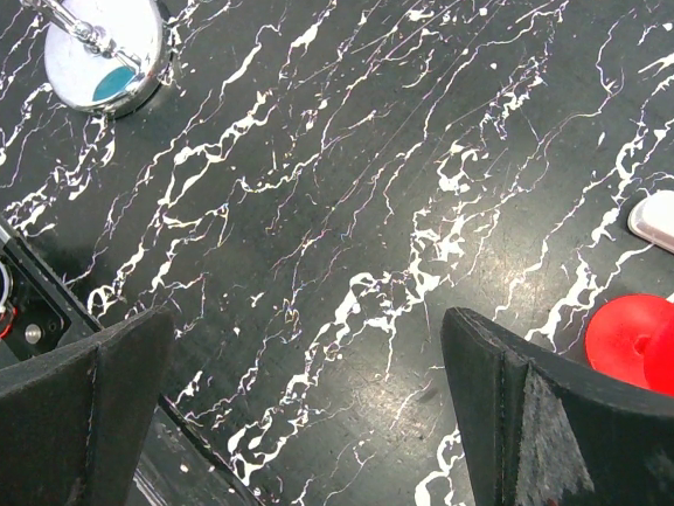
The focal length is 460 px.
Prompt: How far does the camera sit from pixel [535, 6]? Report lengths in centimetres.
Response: 37 cm

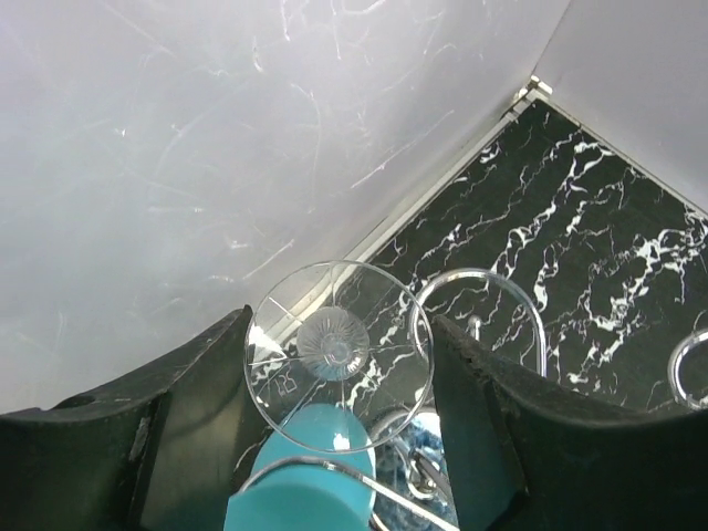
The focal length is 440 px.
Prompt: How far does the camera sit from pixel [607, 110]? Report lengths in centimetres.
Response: 57 cm

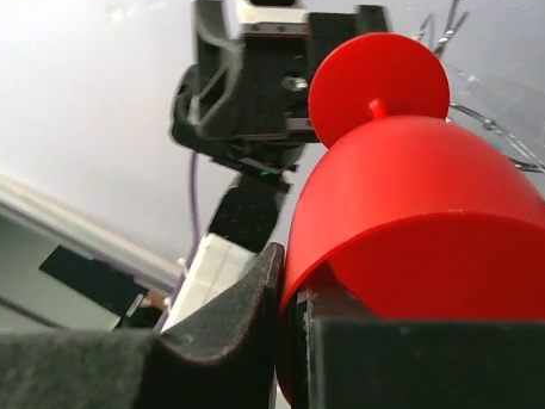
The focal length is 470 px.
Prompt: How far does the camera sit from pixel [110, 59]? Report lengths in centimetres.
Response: 75 cm

